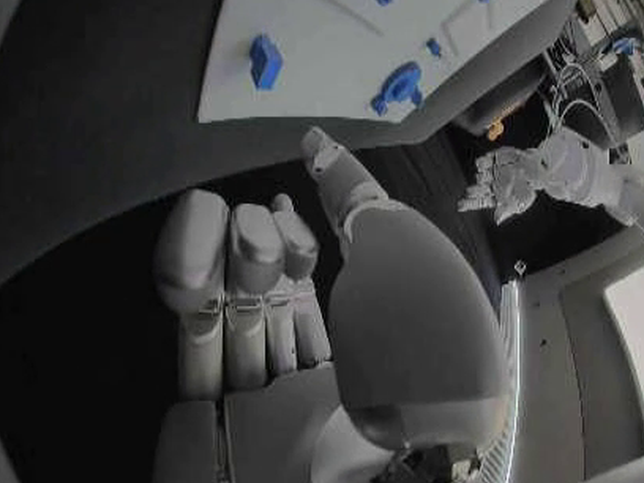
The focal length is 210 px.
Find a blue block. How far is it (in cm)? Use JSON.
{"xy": [265, 57], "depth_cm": 10.8}
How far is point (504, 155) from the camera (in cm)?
32.2
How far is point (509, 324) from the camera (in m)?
1.872
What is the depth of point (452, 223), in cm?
153.0
